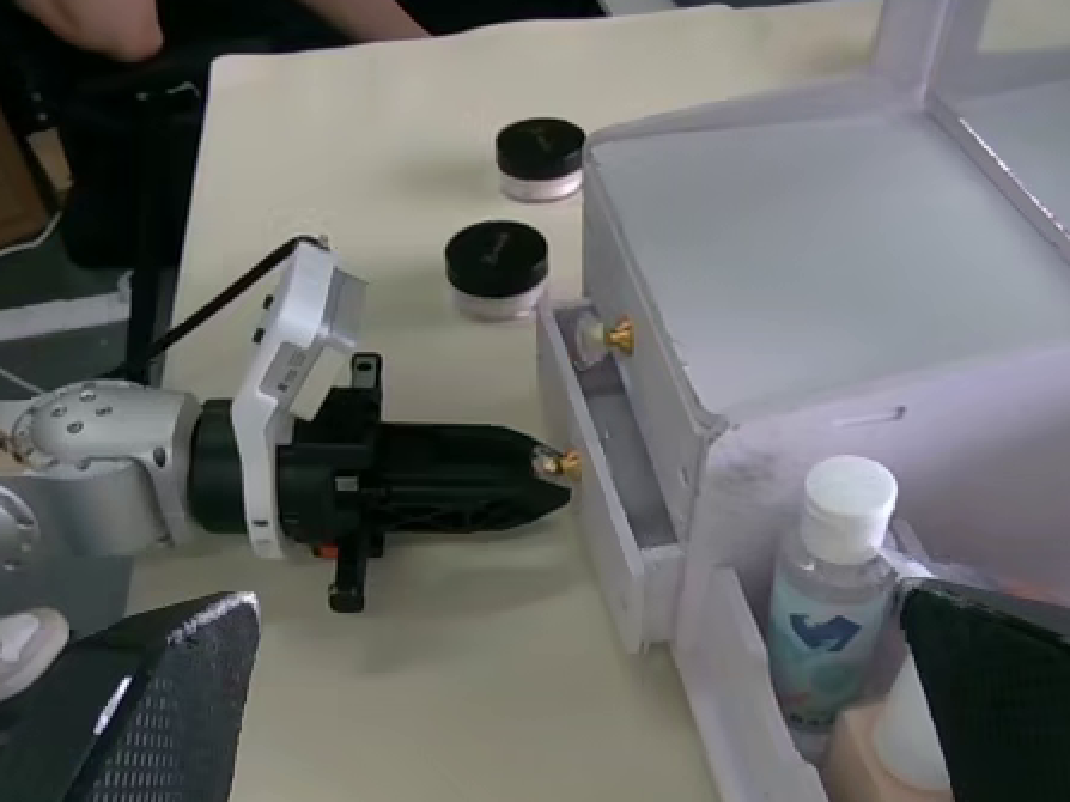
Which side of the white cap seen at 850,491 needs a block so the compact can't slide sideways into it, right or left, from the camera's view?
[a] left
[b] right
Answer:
[a] left
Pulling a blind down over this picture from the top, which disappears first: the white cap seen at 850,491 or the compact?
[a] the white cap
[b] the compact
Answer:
[b] the compact
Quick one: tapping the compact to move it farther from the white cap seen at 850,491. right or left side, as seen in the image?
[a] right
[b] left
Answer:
[a] right
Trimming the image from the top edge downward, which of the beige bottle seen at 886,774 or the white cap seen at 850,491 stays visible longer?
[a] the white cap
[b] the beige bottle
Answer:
[b] the beige bottle
